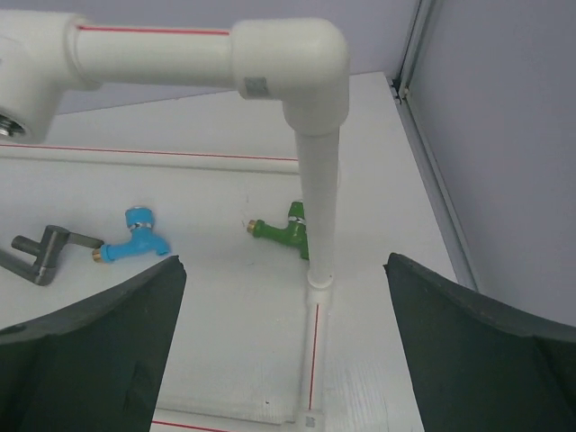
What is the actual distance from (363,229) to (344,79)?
39.8 centimetres

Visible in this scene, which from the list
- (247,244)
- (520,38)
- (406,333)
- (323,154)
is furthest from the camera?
(247,244)

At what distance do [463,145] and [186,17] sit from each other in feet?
1.522

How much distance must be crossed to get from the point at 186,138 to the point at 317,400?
1.546 feet

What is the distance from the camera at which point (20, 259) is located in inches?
20.87

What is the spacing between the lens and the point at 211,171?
1.944 feet

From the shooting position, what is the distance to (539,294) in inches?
15.87

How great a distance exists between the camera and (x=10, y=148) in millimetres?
627

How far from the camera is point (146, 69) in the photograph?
15.1cm

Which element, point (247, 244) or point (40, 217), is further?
point (40, 217)

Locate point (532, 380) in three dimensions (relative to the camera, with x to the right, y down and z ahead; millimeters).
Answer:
(44, 29, 62)

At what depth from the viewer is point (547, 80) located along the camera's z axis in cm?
35.3

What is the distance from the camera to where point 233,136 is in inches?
24.50

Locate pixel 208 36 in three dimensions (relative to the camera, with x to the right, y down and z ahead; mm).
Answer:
(-33, -76, 144)

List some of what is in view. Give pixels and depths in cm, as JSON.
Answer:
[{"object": "green faucet", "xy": [282, 230], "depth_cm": 51.4}, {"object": "blue faucet", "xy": [135, 241], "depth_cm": 51.6}, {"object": "upright white pipe", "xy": [319, 180], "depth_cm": 22.5}]

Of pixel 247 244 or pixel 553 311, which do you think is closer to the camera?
pixel 553 311

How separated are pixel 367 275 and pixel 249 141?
0.305m

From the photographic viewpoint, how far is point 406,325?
0.127 metres
